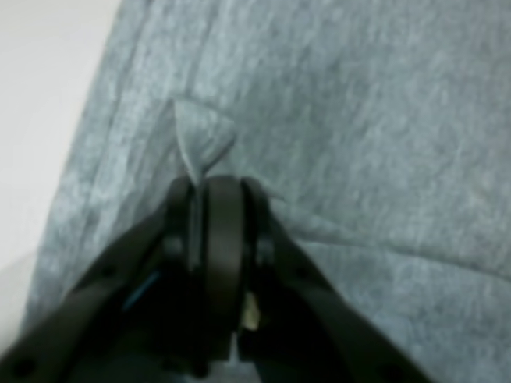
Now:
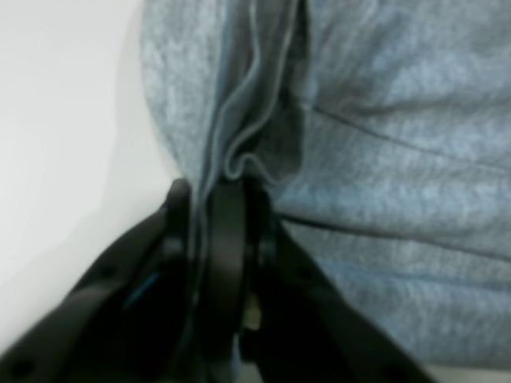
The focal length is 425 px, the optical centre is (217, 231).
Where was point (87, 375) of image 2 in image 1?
on the gripper
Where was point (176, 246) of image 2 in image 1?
on the gripper
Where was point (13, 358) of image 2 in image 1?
on the gripper
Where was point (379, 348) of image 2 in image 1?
on the gripper
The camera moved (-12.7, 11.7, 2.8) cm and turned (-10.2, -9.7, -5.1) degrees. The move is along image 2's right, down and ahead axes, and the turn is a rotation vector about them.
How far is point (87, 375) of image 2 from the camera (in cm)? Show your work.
In image 1: it moves with the camera, so can't triangulate
Depth ≈ 6.9 cm
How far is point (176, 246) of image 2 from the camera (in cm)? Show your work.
In image 1: it moves with the camera, so can't triangulate
Depth ≈ 9.2 cm
